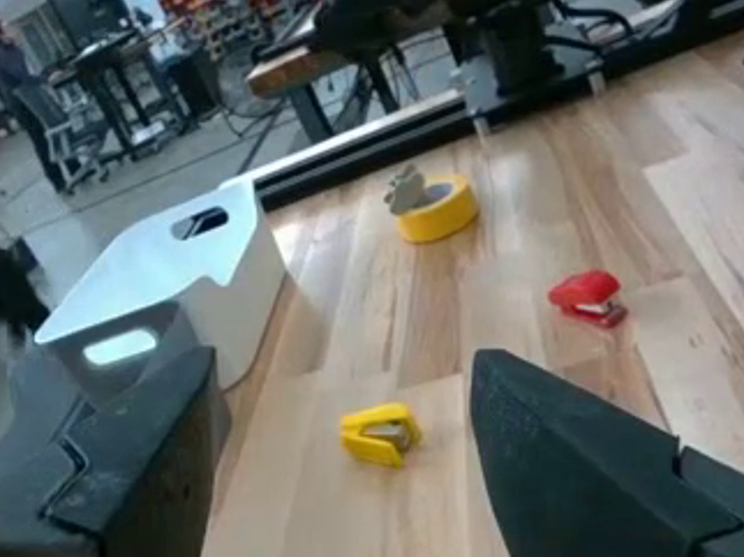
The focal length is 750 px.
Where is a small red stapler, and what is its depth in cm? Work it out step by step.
Position in the image: (585, 294)
Endpoints: (551, 299), (613, 299)
Size in pixels = 613 - 551 = 62 px
Physical size: about 3.3 cm
Depth = focal length * physical size / size in pixels = 750 * 3.3 / 62 = 39.9 cm
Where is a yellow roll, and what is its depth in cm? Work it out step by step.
Position in the image: (430, 223)
Endpoints: (398, 229), (472, 192)
Size in pixels = sqrt((472 - 398)^2 + (229 - 192)^2) = 83 px
Physical size: about 6.2 cm
Depth = focal length * physical size / size in pixels = 750 * 6.2 / 83 = 56.0 cm
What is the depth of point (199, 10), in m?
5.028
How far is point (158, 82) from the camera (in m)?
5.162
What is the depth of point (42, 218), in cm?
510.4
